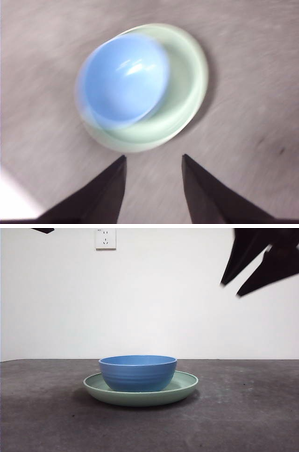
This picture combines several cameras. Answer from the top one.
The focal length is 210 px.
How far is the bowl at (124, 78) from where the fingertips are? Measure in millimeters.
237

